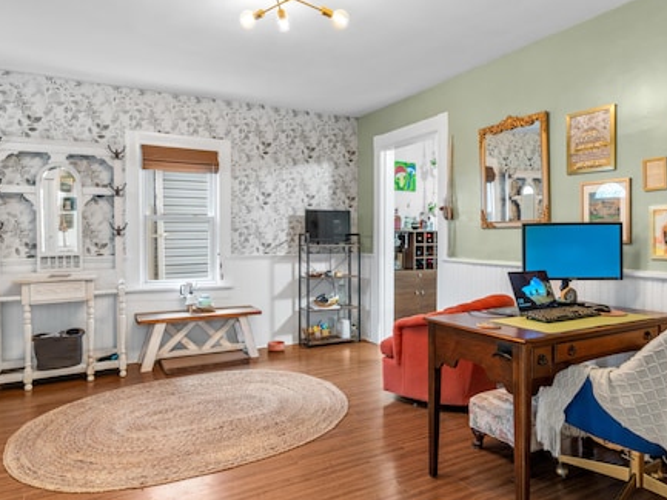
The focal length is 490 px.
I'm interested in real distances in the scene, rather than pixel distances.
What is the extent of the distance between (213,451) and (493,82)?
3.34m

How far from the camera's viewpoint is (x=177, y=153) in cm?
480

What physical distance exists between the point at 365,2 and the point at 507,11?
900mm

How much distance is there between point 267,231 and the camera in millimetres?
5361

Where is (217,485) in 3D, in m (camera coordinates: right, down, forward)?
(-0.57, 1.16, 2.46)

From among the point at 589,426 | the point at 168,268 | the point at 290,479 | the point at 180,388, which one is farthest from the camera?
the point at 168,268

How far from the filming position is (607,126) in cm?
304

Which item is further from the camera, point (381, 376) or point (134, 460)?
point (381, 376)

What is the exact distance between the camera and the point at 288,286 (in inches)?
216

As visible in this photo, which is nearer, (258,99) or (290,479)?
(290,479)

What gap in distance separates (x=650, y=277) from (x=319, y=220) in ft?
10.7

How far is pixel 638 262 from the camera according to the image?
2.90 metres

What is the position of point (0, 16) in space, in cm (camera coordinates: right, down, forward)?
(-212, -150, 312)

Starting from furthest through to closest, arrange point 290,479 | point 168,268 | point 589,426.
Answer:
1. point 168,268
2. point 290,479
3. point 589,426

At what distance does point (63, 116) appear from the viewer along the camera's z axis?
438cm

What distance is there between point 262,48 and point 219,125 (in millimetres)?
1557

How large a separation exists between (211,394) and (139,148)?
2428 millimetres

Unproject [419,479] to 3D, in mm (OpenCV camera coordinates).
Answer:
(438, 1160, 2507)

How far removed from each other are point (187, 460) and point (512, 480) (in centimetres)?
171

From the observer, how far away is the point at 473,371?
11.2ft

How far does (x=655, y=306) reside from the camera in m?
2.79

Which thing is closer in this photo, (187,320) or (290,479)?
(290,479)

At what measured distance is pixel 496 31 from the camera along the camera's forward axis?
332cm
